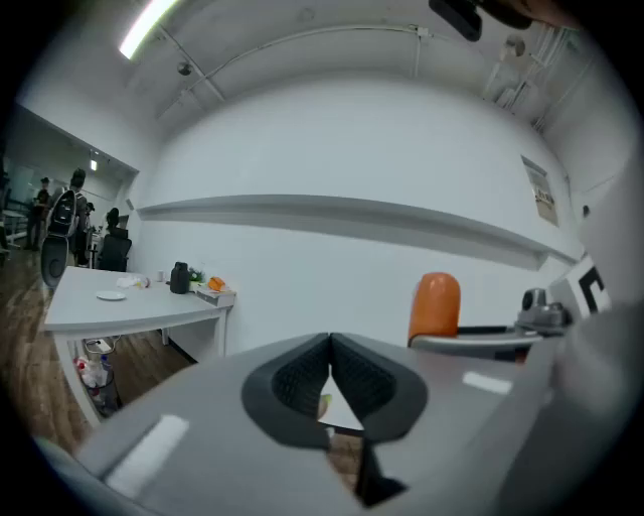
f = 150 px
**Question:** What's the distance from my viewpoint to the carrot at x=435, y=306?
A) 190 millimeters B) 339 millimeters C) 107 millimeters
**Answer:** C)

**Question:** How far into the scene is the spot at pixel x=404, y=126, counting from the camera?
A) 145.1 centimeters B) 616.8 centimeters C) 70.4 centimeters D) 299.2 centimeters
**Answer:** C)

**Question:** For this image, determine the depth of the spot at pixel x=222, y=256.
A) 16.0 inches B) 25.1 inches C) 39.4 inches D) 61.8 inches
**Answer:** C)

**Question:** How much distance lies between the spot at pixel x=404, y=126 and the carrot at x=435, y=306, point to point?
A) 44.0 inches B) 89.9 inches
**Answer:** A)

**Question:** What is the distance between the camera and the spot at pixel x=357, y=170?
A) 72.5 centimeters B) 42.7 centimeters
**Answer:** A)

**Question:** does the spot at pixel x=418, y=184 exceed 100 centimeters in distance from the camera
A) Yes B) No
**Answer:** B)

